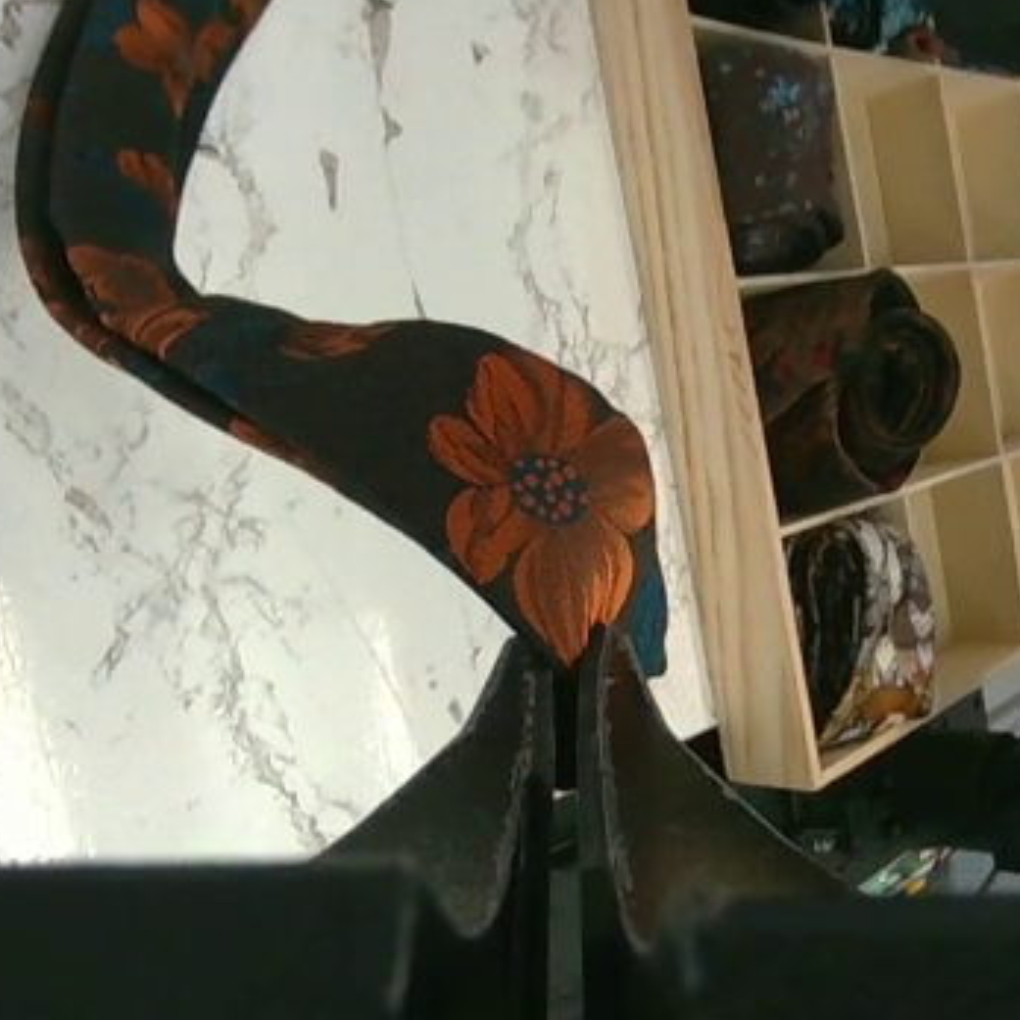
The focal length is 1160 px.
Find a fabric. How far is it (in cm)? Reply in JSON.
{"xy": [856, 371], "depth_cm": 50.5}
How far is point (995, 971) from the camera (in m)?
0.032
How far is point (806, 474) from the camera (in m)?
0.514
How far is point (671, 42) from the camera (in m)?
0.481
